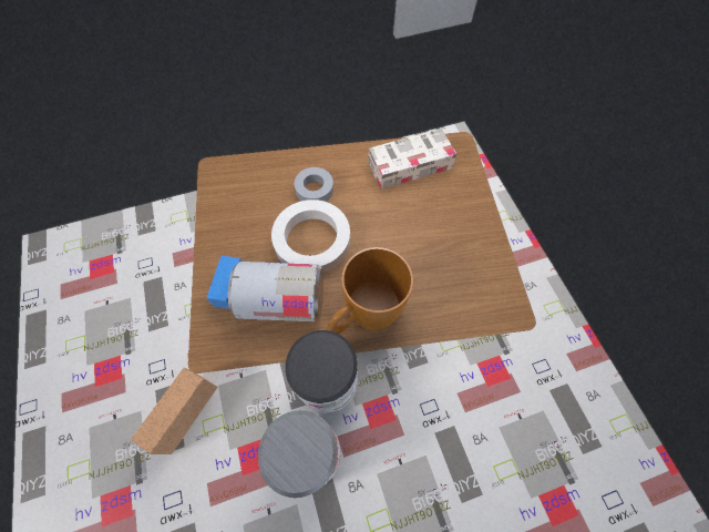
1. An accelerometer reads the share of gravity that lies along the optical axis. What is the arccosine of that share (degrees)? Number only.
26
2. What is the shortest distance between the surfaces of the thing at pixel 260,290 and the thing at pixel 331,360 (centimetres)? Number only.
3
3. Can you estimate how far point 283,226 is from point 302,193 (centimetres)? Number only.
7
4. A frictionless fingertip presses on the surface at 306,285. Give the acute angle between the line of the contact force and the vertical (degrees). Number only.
8
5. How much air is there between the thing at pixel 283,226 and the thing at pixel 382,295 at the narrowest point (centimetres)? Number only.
4
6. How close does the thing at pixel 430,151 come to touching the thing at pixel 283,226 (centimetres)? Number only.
8
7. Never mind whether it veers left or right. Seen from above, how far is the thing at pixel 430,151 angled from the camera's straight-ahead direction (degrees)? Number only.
71
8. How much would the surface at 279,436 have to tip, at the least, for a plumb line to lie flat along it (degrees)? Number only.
90
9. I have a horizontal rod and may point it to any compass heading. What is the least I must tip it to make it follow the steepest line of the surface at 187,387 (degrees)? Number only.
1
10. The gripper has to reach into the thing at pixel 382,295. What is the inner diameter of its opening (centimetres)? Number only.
8
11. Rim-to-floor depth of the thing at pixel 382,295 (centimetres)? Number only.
9
